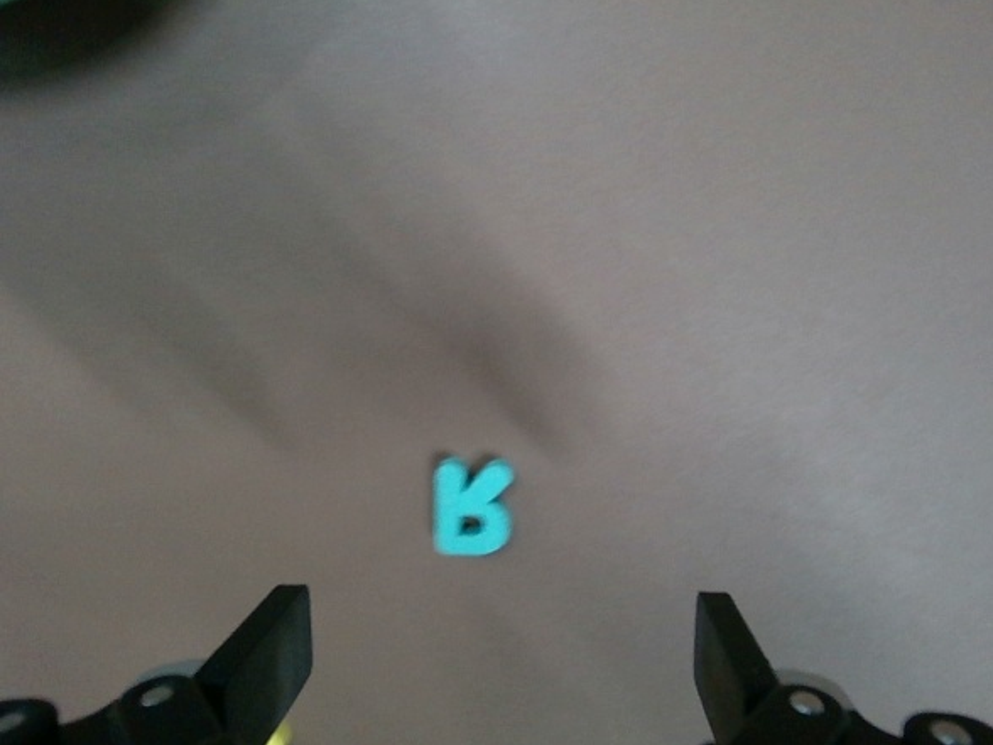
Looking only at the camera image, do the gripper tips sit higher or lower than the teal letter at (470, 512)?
The gripper tips are lower in the camera image.
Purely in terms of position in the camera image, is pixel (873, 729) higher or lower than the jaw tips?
In the camera image, pixel (873, 729) appears lower than the jaw tips.
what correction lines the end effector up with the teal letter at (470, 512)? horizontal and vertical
16 mm left and 9 mm up, then it's aligned.
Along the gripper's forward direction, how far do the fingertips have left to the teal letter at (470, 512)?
Around 65 mm to go.
